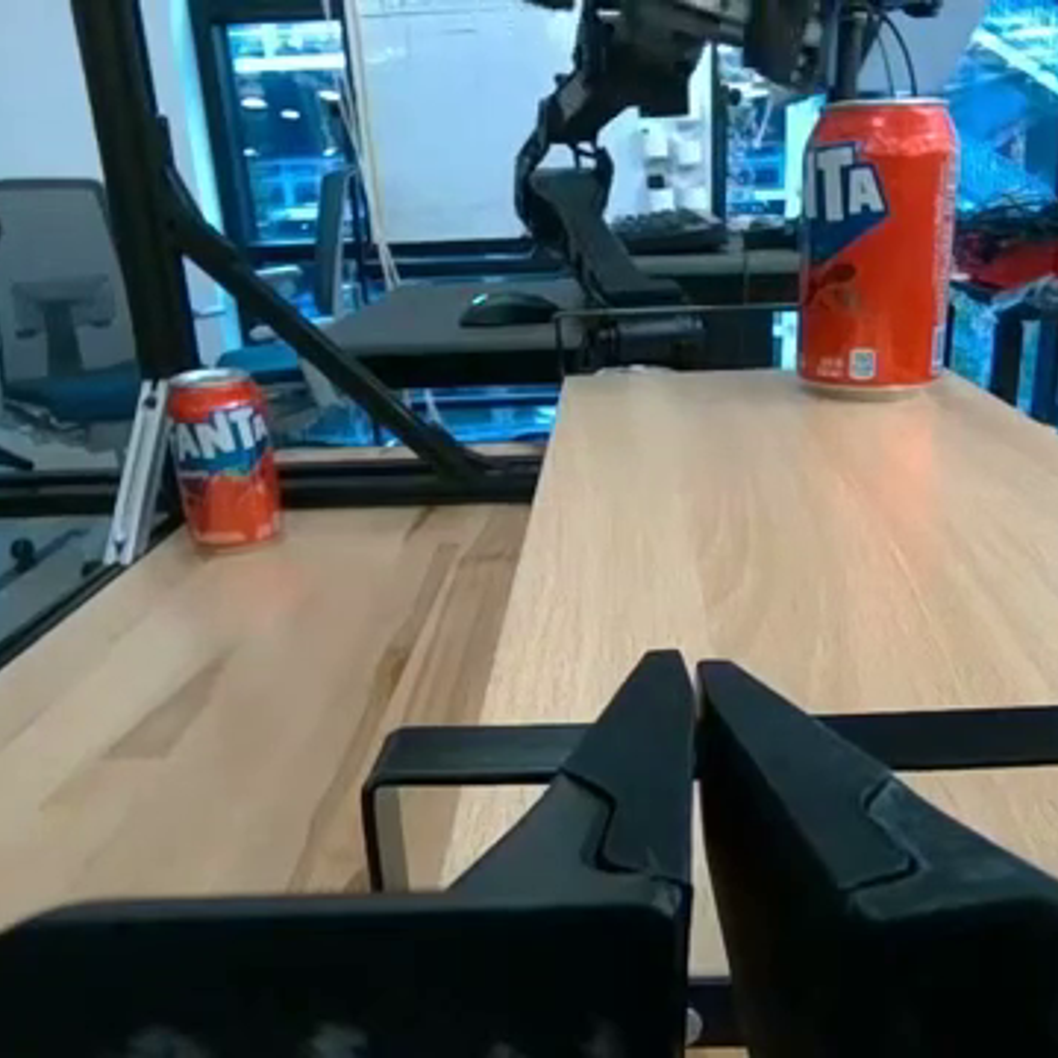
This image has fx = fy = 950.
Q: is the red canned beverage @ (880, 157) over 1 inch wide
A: yes
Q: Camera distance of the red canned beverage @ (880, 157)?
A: That's 15.1 inches.
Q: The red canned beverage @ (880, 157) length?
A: Looks like 4.7 inches.
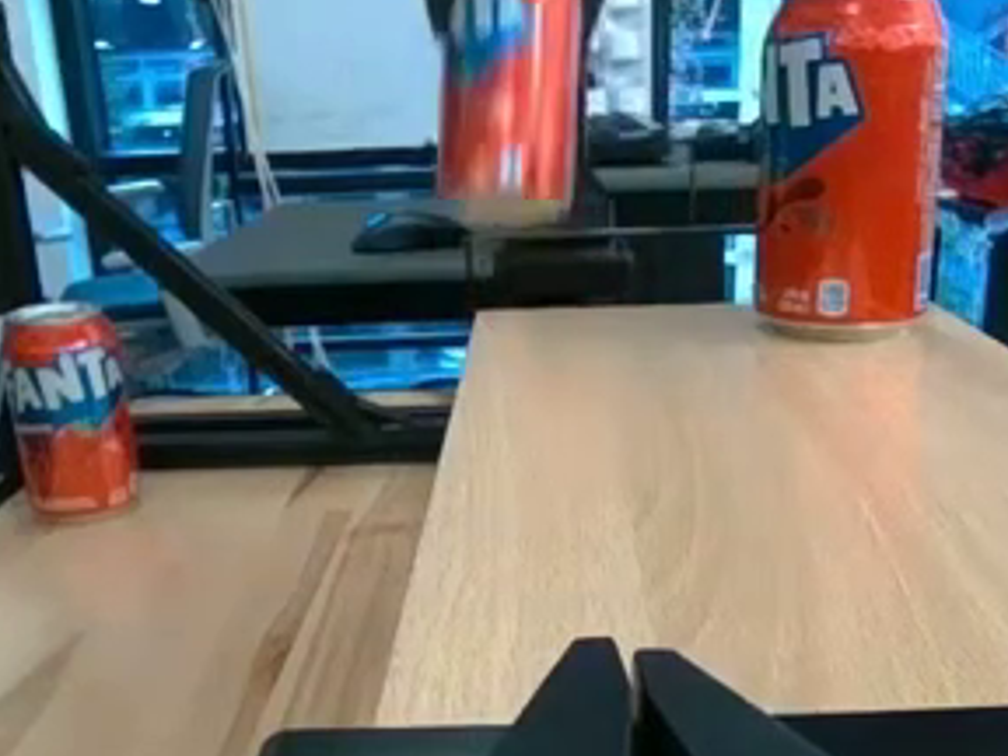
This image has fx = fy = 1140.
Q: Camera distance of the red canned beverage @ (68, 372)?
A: That's 26.5 inches.
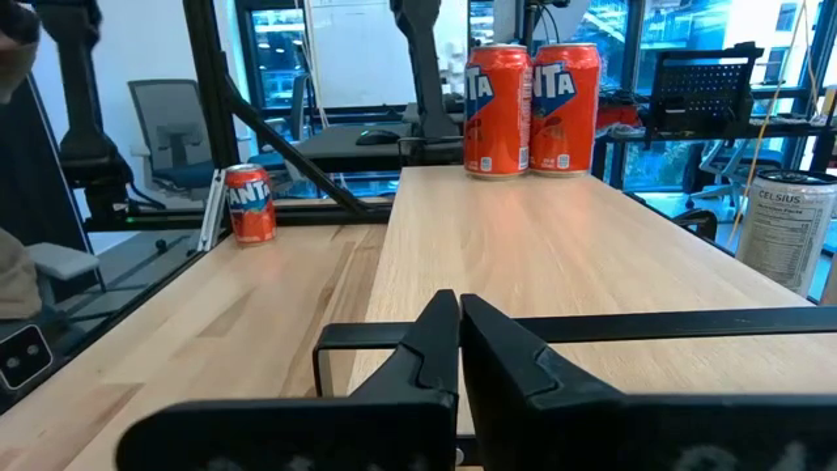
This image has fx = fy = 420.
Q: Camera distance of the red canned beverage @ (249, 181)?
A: That's 26.5 inches.
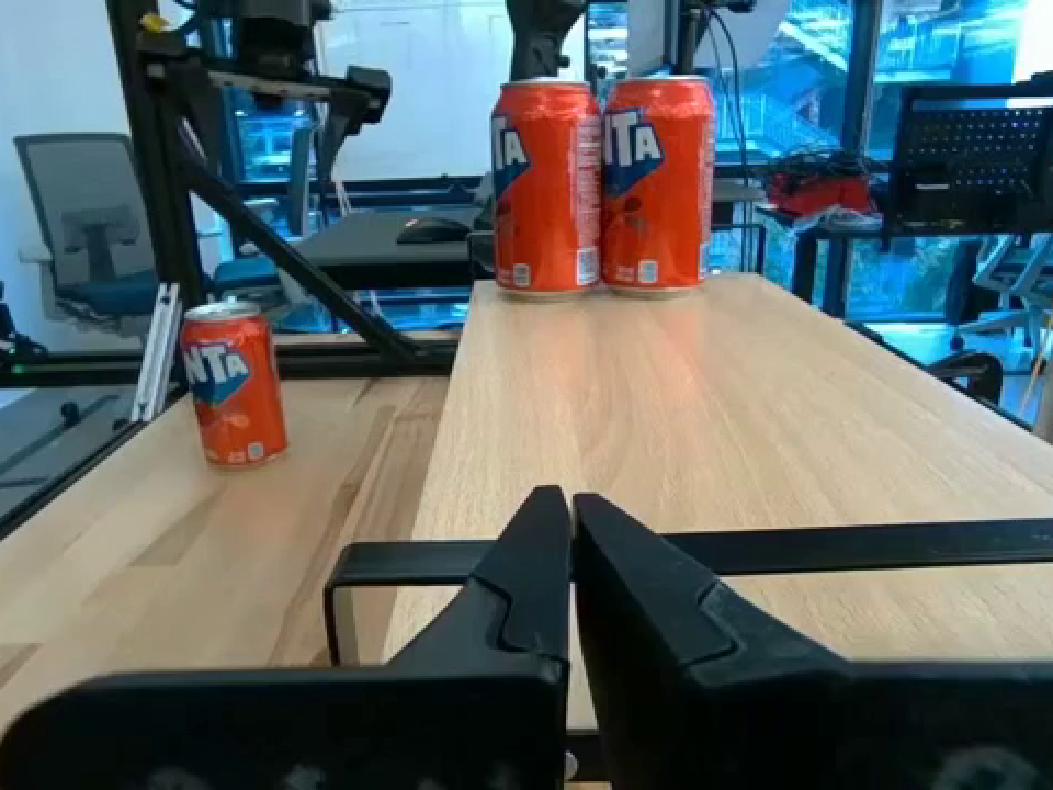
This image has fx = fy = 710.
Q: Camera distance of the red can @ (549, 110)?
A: That's 15.2 inches.
